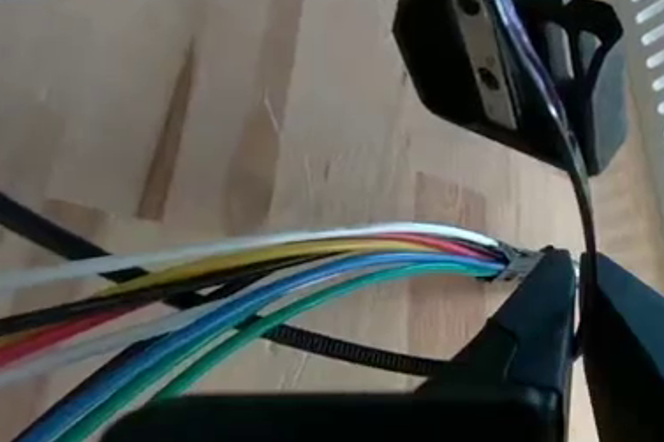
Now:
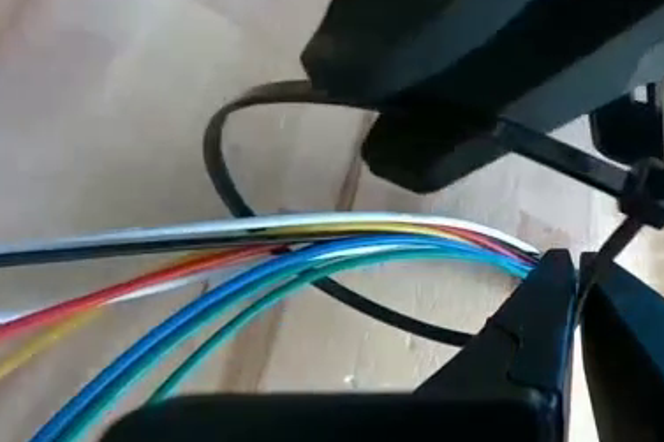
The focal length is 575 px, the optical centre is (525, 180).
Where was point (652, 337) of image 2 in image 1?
on the gripper
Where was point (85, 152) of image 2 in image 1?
out of view
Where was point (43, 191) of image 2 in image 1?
out of view
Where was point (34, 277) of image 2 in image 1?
out of view
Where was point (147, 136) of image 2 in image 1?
out of view
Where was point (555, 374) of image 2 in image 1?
on the gripper
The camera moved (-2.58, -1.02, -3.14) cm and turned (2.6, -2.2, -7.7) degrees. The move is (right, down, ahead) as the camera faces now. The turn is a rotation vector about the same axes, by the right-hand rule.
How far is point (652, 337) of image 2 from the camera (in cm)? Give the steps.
Same point in image 1: it moves with the camera, so can't triangulate
Depth by eye: about 7.1 cm
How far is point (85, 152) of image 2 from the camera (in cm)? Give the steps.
Same point in image 1: out of view, so can't triangulate
Depth by eye: about 11.6 cm
